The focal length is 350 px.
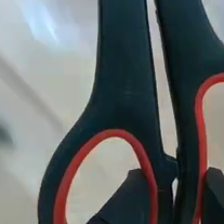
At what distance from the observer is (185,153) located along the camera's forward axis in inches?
3.88

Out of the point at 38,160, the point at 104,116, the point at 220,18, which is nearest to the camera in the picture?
the point at 104,116

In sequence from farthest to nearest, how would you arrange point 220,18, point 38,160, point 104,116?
point 38,160, point 220,18, point 104,116

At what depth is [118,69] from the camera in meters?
0.10

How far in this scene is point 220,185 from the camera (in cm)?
8.9

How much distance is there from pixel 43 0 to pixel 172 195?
0.626 feet

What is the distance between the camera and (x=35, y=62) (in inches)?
9.70

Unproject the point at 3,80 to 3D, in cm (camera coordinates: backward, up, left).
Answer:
(-25.2, 2.1, 7.4)

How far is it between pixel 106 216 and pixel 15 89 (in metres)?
0.19

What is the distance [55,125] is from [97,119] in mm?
147

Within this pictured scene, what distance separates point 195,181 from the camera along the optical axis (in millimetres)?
98

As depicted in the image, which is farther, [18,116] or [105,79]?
[18,116]

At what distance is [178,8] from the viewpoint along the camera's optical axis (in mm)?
97

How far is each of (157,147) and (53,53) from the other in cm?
16.3

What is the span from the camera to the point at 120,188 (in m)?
0.09

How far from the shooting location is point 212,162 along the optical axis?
0.669 ft

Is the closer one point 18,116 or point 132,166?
point 132,166

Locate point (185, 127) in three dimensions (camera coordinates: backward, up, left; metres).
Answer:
(-0.099, -0.004, -0.021)

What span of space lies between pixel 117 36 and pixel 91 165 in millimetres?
144

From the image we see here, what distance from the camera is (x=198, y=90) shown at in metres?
0.10

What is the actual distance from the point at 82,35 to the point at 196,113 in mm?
153

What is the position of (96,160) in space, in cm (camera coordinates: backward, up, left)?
(-22.6, -3.1, 0.9)

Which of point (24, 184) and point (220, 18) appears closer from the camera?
point (220, 18)
